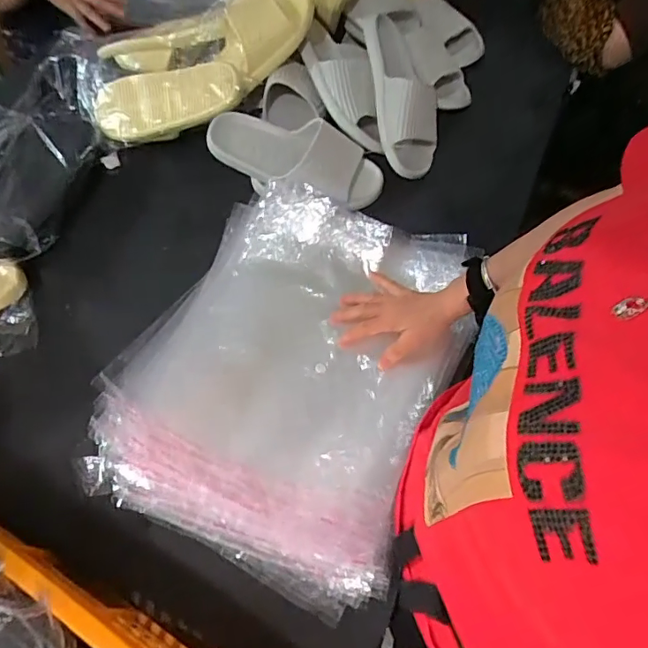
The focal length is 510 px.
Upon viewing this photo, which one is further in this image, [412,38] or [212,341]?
[412,38]

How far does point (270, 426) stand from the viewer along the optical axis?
0.578m

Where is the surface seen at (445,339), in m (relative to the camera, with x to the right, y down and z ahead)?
(0.143, 0.018, 0.599)

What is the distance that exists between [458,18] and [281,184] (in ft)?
1.798

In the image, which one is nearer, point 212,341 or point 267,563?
point 267,563

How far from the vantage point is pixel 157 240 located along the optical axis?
2.642 ft

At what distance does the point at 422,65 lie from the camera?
2.990 feet

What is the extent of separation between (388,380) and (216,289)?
24.7 cm

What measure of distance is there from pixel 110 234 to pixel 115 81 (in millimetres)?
290

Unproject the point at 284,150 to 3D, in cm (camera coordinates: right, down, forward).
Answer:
(-5.9, -26.2, 76.6)

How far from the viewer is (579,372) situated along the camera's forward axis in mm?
220

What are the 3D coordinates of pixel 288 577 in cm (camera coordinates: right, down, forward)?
(-3.7, 26.4, 52.8)

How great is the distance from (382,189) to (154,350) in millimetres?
420

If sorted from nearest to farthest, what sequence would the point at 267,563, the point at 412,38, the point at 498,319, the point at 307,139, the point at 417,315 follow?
the point at 498,319, the point at 267,563, the point at 417,315, the point at 307,139, the point at 412,38

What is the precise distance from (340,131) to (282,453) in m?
0.473

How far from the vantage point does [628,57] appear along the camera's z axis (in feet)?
2.933

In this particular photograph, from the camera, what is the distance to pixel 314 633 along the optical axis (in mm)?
502

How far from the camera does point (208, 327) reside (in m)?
0.627

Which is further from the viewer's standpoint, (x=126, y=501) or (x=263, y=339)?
(x=263, y=339)

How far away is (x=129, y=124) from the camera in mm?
821

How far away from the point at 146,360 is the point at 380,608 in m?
0.367

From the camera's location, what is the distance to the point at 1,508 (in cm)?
61.3

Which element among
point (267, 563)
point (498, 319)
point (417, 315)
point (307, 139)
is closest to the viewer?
point (498, 319)
